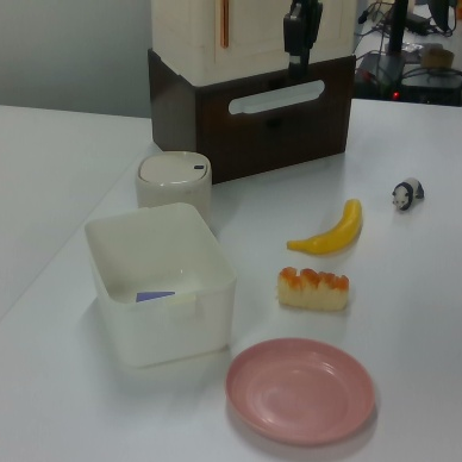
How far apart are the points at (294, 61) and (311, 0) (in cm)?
8.7
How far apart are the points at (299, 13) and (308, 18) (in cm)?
2.7
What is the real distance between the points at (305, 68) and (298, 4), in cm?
11.4
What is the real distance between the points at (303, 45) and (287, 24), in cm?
5.7
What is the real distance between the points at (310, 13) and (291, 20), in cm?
4.6
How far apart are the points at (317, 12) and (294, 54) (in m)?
0.072
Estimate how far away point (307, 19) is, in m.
1.067
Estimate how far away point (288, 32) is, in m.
1.050
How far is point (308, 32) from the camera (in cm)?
107.2
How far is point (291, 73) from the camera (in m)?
1.108
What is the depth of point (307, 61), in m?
1.127
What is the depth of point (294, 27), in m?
1.039
